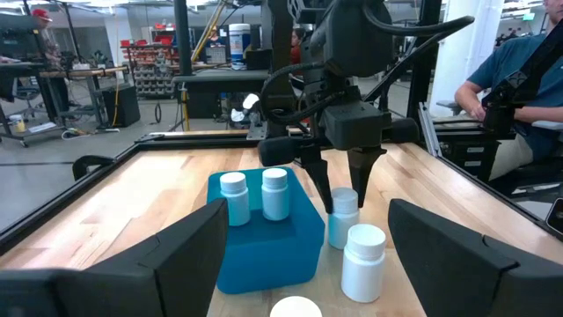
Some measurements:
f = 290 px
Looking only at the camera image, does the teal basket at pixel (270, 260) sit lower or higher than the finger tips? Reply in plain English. The teal basket at pixel (270, 260) is lower in the camera image.
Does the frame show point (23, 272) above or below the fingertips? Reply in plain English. In the frame, point (23, 272) is below the fingertips.
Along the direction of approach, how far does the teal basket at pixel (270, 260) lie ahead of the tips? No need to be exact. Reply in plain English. Along where the gripper points, the separation between its tips and the teal basket is 6 in.
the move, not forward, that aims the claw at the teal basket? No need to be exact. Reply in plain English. The planar move that aligns the end effector with the teal basket is 1 in left and 5 in down.
